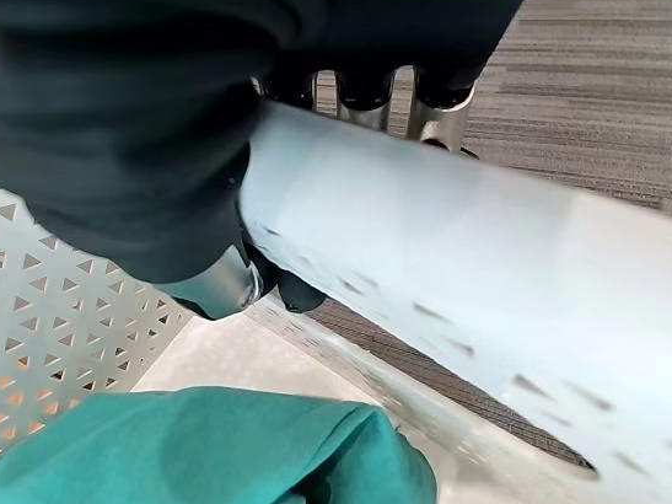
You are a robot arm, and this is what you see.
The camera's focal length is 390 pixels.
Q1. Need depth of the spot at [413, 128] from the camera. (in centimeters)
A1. 12.4 centimeters.

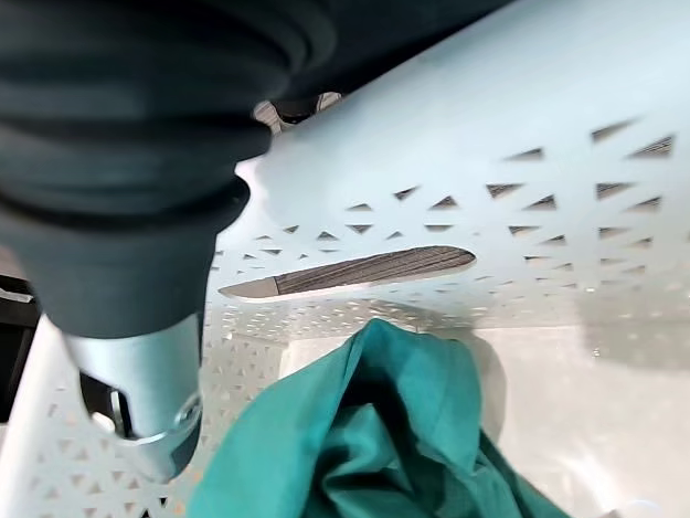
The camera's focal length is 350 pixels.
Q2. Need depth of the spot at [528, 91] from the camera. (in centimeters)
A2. 7.1 centimeters.

